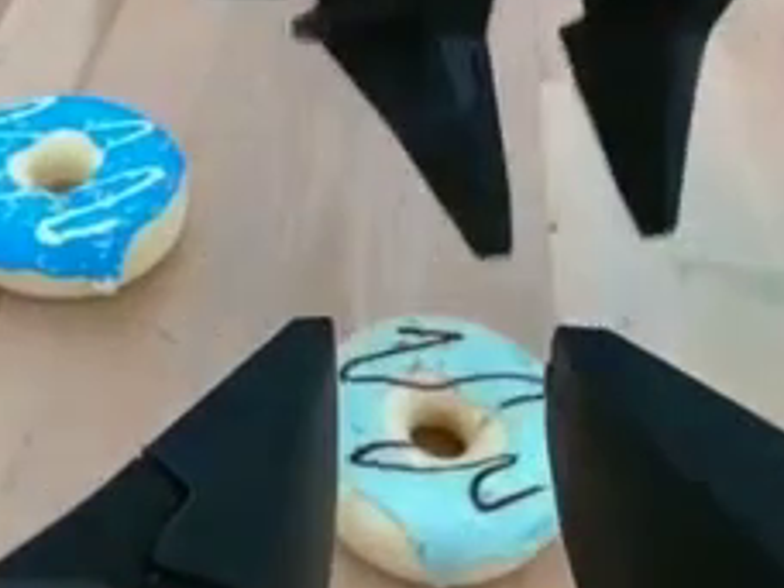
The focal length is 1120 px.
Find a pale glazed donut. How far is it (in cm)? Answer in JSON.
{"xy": [448, 520], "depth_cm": 29.4}
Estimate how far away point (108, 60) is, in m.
0.46
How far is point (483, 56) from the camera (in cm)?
27.0
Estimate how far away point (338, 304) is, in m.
0.38
